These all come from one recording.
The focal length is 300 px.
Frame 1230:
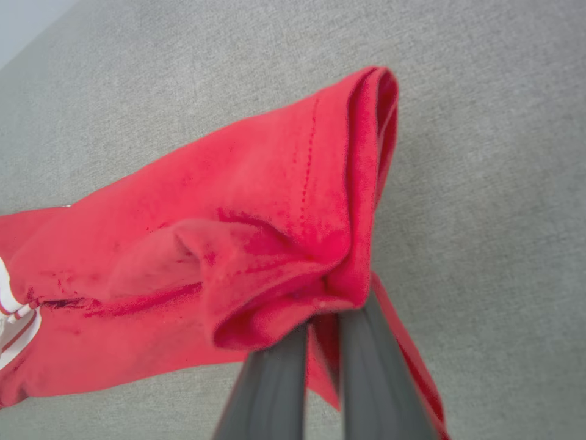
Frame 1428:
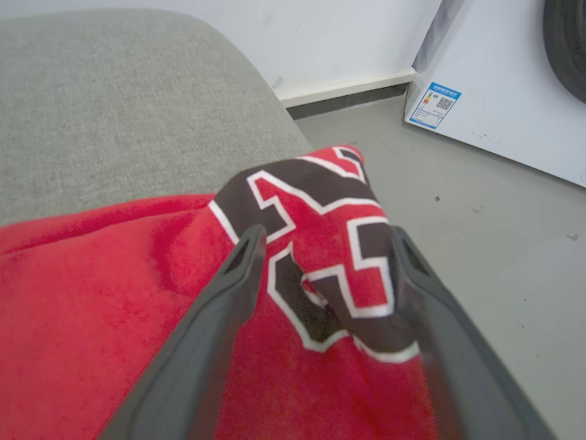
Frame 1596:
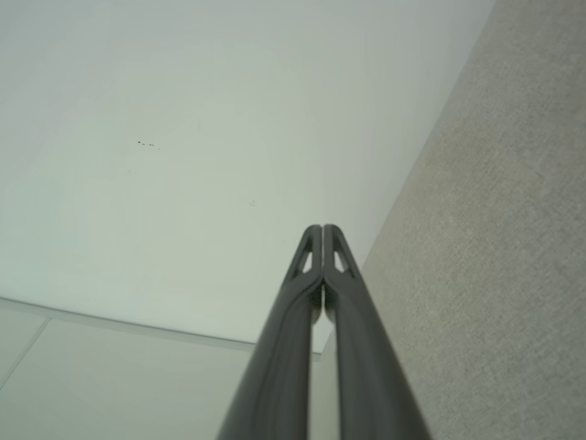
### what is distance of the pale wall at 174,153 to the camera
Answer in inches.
roughly 27.1 inches

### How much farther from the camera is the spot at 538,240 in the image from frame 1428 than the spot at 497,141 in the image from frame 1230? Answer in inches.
19.7 inches

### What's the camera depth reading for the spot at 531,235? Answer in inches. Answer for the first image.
roughly 5.1 inches

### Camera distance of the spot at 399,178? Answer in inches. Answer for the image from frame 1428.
roughly 26.4 inches

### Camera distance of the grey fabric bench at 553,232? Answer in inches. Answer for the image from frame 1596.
roughly 6.3 inches

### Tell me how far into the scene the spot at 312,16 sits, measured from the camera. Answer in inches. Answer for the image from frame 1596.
roughly 19.4 inches

